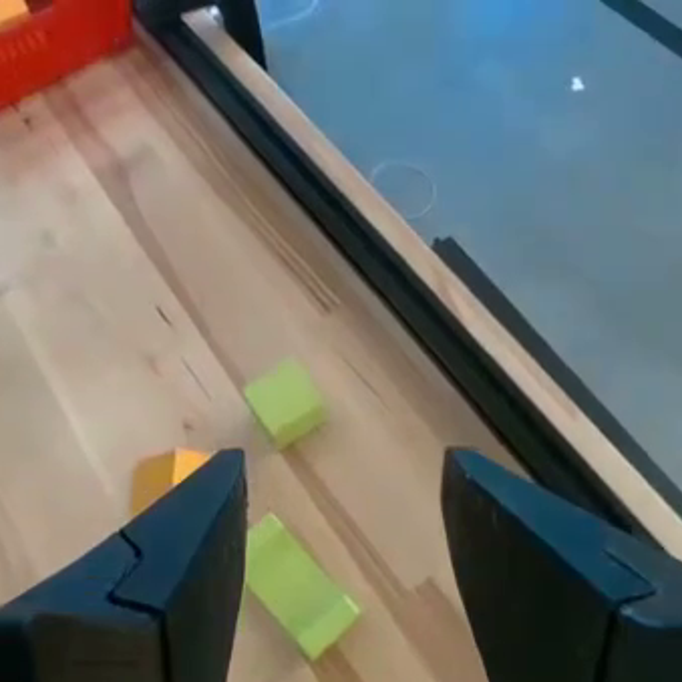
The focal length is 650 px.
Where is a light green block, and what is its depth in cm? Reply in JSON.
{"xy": [292, 586], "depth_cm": 30.5}
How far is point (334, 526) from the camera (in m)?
0.328
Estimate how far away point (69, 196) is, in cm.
43.3
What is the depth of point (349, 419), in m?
0.351
